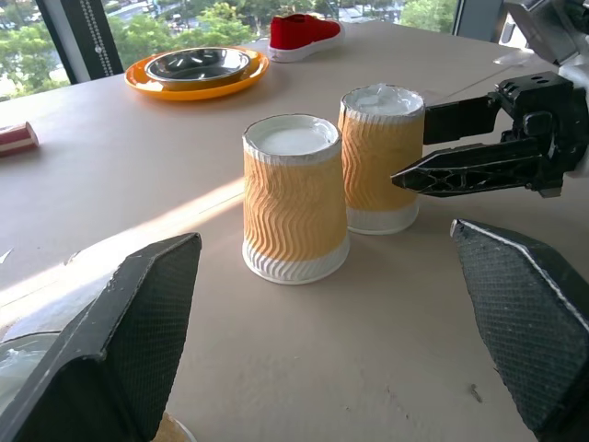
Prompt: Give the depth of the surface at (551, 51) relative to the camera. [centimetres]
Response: 21.6 centimetres

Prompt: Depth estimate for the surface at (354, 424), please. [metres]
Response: 0.169 metres

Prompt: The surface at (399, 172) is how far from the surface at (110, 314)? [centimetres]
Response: 20.8 centimetres

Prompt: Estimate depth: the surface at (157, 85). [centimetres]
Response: 49.2 centimetres

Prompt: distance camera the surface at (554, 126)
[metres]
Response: 0.207 metres

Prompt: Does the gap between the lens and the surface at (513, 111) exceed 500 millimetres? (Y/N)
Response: N

